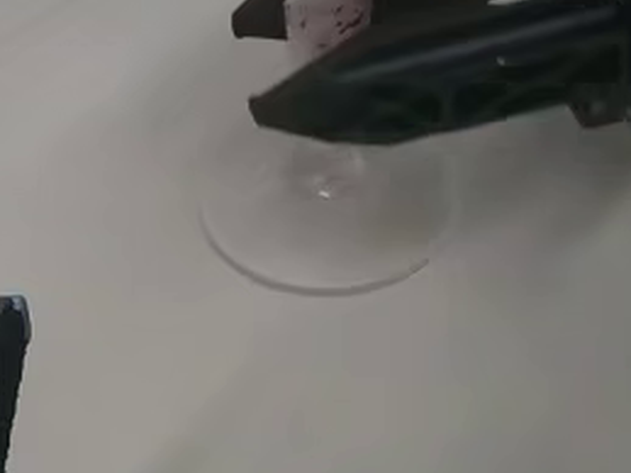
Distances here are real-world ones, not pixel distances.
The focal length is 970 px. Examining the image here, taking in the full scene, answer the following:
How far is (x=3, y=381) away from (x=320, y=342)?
127mm

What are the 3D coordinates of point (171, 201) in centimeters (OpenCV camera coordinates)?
(-3.8, -0.9, 25.0)

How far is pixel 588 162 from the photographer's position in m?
0.252

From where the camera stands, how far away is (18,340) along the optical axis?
0.101 meters

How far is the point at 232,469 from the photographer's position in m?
0.195

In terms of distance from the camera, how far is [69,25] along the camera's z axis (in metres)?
0.308

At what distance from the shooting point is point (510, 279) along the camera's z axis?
22.6cm

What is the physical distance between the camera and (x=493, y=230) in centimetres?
23.7

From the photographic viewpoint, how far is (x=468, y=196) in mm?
245

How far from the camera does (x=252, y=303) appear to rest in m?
0.225

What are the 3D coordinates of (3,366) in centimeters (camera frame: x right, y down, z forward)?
(-3.1, 1.3, 9.4)

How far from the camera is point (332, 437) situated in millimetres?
199

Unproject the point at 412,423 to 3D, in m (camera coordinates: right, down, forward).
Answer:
(0.020, 0.039, 0.201)
